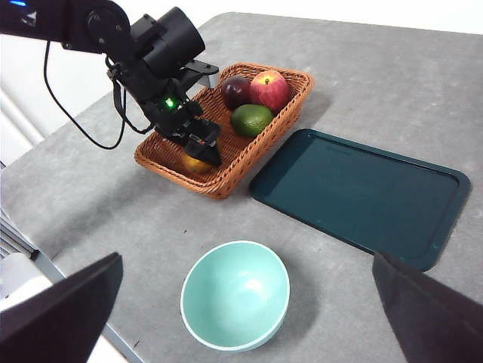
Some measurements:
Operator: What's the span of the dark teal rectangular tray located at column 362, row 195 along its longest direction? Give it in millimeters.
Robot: 271 millimetres
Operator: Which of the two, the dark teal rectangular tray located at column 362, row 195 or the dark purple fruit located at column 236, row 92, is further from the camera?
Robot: the dark purple fruit
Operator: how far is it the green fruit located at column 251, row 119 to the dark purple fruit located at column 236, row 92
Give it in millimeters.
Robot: 80 millimetres
